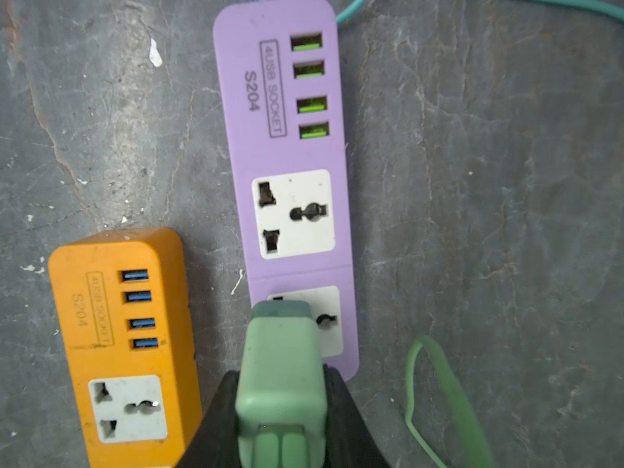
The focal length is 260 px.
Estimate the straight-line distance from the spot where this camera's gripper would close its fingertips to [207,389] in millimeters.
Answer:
90

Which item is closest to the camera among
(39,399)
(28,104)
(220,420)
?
(220,420)

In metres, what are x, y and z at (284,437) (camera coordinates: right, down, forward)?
(-0.007, 0.049, 0.067)

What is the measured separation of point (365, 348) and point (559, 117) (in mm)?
161

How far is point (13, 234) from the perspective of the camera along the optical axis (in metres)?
0.121

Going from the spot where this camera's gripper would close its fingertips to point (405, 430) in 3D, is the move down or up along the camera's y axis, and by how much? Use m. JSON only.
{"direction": "down", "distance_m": 0.072}

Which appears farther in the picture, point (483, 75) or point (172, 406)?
point (483, 75)

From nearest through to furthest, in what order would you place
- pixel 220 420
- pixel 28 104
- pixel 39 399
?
pixel 220 420
pixel 28 104
pixel 39 399

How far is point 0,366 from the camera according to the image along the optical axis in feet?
0.430

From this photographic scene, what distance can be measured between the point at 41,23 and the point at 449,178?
21.8cm

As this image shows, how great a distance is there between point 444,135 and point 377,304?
95mm

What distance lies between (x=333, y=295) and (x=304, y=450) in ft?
0.204

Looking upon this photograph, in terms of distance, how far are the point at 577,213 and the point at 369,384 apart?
6.04 inches

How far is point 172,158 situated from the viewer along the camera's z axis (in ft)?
0.422

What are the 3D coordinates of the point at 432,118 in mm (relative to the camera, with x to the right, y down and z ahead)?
(62, -58, 148)

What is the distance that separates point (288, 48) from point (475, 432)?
9.56 inches

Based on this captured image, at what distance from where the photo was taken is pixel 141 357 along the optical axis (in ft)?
0.376

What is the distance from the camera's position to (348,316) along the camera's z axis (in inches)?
4.92

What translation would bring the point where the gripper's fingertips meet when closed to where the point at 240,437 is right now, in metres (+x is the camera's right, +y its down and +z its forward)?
(-0.006, 0.002, -0.024)

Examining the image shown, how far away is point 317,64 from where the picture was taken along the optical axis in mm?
107

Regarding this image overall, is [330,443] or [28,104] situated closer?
[330,443]

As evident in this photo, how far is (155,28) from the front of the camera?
117mm

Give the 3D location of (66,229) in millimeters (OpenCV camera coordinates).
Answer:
(-133, -2, 125)

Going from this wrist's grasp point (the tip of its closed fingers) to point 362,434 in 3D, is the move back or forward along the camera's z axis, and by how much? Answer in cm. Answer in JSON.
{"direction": "back", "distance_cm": 2.8}

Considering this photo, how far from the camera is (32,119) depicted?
0.372 feet

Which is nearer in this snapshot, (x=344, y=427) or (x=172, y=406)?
(x=344, y=427)

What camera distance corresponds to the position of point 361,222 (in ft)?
0.500
